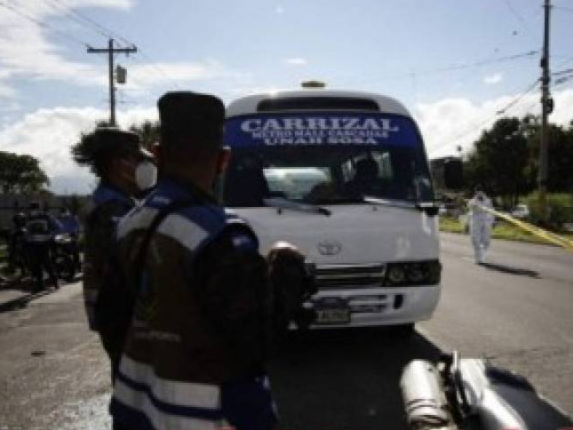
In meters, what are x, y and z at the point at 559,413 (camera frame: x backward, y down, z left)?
(-2.03, 0.70, -0.97)

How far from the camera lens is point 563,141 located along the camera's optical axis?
176 feet

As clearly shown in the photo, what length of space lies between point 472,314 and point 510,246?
43.5 feet

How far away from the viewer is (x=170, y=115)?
6.91 feet

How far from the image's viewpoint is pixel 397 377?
5.17 m

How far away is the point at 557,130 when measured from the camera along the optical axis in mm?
57024

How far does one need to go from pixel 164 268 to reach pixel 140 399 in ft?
1.66

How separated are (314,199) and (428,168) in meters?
1.25

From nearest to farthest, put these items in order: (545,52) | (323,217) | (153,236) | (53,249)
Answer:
(153,236), (323,217), (53,249), (545,52)

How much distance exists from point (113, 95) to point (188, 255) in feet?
126

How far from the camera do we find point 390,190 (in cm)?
602

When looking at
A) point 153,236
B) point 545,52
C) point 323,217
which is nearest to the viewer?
point 153,236

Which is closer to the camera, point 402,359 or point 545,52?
point 402,359

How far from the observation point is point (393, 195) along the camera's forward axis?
5.98m

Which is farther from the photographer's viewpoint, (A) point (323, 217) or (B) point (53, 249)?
(B) point (53, 249)

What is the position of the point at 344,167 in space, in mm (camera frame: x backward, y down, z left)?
(-6170, -467, -585)

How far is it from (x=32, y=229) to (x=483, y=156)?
65.9m

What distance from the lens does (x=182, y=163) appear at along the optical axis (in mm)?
2070

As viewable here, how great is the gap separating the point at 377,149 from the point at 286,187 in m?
1.00

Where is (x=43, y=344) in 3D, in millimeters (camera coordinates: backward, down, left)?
(-7439, 1511, 2775)

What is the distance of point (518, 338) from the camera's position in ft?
21.6

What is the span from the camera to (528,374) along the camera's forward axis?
5211mm
